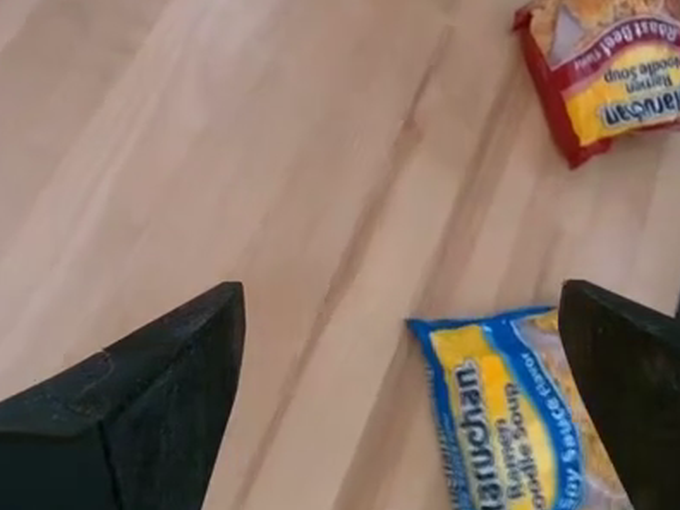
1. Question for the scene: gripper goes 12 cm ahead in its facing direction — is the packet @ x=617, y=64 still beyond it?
Yep.
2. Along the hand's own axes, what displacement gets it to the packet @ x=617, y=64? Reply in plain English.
The TCP reaches the packet @ x=617, y=64 after a tool-frame translation of 0.151 m to the right, 0.026 m up and 0.260 m forward.
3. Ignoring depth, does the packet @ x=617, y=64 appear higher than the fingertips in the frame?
Yep.
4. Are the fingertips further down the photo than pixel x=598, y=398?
Nope.
